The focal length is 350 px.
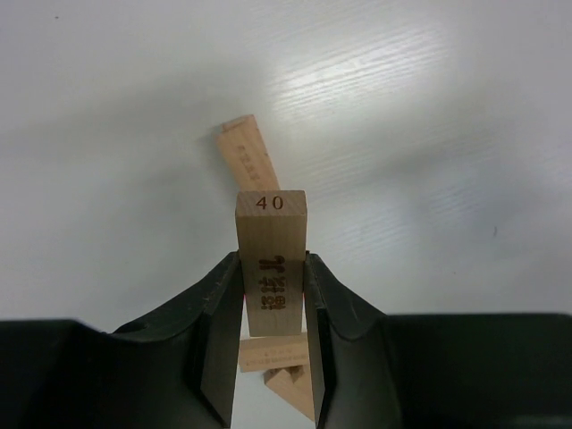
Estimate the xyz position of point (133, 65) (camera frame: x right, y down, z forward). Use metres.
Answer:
(-0.108, -0.104, 0.241)

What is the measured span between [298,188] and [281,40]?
0.108 metres

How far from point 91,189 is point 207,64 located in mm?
128

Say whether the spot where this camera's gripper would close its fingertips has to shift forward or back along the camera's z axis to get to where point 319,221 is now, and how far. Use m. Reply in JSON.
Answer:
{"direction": "forward", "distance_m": 0.140}

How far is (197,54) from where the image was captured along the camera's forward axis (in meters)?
0.242

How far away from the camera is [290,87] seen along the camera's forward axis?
0.837 ft

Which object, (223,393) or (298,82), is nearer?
(223,393)

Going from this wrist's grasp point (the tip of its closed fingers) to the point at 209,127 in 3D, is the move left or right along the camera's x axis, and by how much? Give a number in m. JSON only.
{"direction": "left", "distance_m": 0.052}

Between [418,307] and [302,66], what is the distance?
0.768ft

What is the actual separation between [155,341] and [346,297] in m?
0.057

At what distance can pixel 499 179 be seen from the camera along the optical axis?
0.292 m

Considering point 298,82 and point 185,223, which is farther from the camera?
point 185,223

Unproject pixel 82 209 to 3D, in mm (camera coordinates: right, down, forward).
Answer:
(-160, -4, 269)

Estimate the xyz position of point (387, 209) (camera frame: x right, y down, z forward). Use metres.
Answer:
(0.082, -0.005, 0.292)

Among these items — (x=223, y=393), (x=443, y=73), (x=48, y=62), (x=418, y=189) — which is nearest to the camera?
(x=223, y=393)

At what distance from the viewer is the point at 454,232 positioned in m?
0.304

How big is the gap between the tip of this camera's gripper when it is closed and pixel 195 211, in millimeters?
147

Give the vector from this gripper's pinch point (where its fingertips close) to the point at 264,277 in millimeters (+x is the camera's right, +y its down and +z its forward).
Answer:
(-3, 6, -12)

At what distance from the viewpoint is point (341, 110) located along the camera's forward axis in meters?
0.264

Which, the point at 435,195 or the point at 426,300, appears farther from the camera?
the point at 426,300

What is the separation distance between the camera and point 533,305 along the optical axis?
0.336m

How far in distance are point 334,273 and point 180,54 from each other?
20.9 centimetres

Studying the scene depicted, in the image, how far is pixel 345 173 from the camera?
0.916ft

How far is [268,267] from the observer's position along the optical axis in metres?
0.134

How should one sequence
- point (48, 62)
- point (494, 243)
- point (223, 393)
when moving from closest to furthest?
point (223, 393) < point (48, 62) < point (494, 243)

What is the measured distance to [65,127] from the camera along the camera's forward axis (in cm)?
24.9

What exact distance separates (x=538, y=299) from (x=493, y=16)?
257 mm
